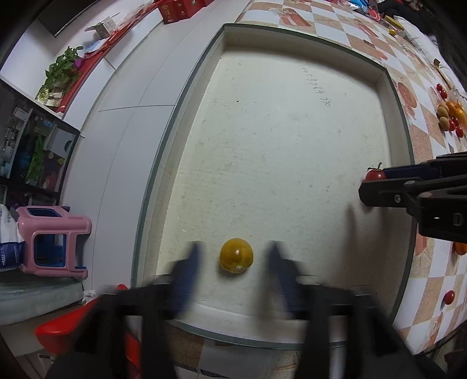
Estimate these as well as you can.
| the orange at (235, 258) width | 2.2 cm. |
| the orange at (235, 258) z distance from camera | 10.9 cm. |
